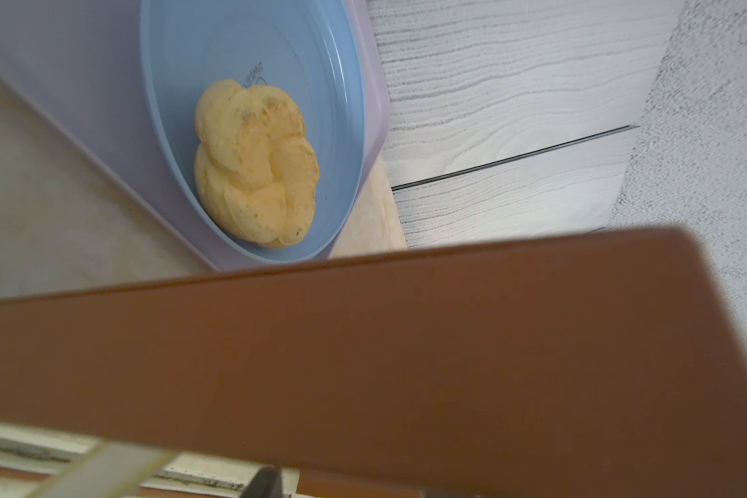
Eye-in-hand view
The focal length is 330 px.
Prompt: How far must the jaws travel forward to reach the level of the blue plate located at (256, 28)? Answer in a sentence.
Response: In the pointing direction, the distance still to close between the jaws and the blue plate is 20.2 cm.

Prompt: I'm aiming for the lilac tray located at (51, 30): left or right from here? Answer in a sentence.
Response: From the hand's current position, the lilac tray is to the left.

Prompt: Is the blue plate leftward or rightward of the gripper? Answer in a sentence.
Response: To center on the blue plate, the arm must translate left.

